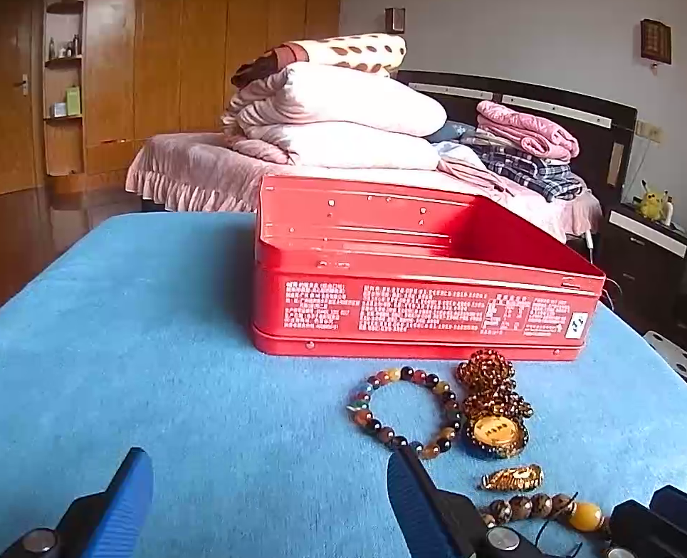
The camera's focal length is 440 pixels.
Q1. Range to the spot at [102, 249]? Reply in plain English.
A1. Close to 39.0 cm.

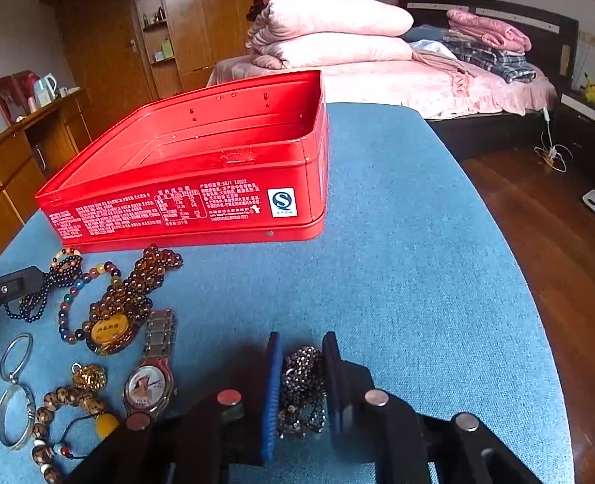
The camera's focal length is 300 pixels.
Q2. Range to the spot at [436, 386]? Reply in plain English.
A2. Close to 11.0 cm.

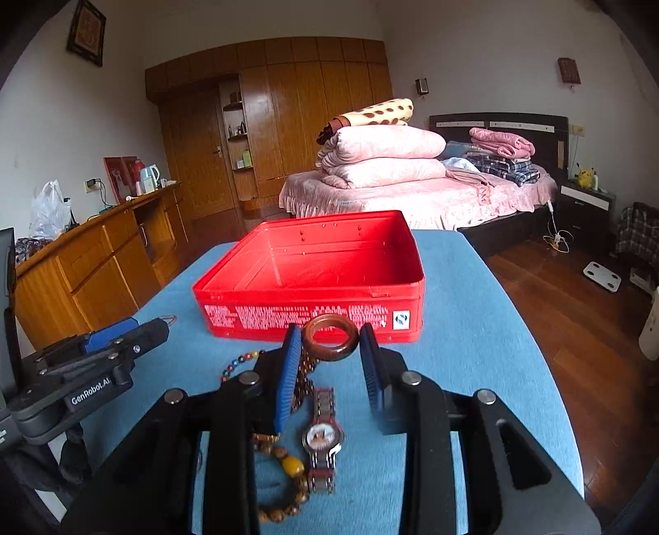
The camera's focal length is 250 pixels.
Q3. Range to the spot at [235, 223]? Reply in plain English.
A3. Close to 306.7 cm.

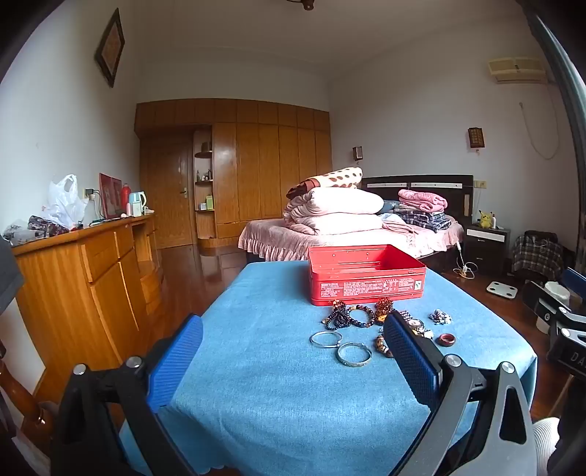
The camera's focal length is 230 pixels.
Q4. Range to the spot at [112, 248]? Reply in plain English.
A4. Close to 80.1 cm.

